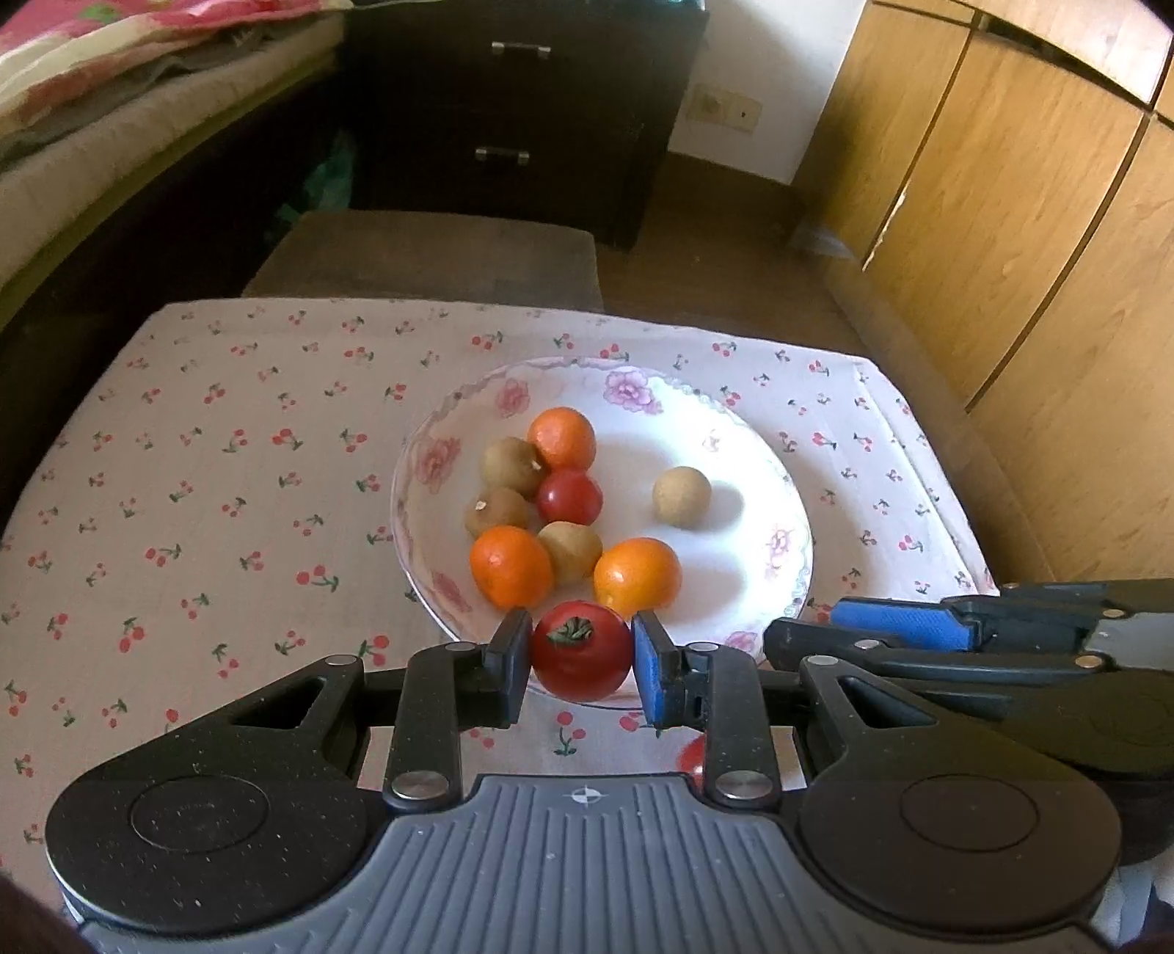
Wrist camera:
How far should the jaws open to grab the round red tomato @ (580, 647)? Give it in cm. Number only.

2.7

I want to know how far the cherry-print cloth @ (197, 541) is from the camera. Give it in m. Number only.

0.208

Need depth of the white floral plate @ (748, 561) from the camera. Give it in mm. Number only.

251

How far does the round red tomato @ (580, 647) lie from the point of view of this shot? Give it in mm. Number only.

139

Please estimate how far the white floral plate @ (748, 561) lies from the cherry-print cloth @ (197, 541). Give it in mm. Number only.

259

